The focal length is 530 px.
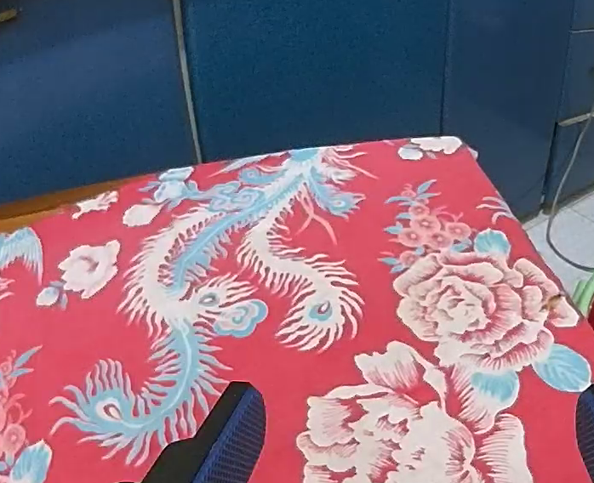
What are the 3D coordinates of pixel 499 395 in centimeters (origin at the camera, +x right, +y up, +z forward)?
(11.0, -8.7, 26.7)

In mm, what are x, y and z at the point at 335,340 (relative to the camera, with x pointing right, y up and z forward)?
(23, -61, 321)

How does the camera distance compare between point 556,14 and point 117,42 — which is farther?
point 556,14

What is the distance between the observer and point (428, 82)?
35.29 inches

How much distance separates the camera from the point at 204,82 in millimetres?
710

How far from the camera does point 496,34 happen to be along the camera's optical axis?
2.985 ft

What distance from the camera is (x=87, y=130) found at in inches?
25.98

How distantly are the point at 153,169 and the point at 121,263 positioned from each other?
345mm

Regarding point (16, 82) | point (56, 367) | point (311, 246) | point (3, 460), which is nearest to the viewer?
point (3, 460)

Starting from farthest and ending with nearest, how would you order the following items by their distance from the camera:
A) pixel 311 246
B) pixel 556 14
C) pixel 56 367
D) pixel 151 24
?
pixel 556 14
pixel 151 24
pixel 311 246
pixel 56 367

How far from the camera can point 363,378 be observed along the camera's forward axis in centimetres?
29.3

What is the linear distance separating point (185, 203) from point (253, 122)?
333mm

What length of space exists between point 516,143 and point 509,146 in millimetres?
22

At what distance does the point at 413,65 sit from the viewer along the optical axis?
0.86 meters

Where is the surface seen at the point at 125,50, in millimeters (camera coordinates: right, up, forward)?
(-234, 243, 633)

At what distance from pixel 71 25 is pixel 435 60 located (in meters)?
0.61

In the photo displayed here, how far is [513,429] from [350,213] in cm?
23.0

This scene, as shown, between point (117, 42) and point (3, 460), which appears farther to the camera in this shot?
point (117, 42)

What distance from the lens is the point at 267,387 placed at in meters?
0.30

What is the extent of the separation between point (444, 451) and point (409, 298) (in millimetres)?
117

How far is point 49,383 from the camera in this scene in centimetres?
32.3

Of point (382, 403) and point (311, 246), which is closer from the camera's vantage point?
point (382, 403)

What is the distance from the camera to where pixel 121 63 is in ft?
2.10
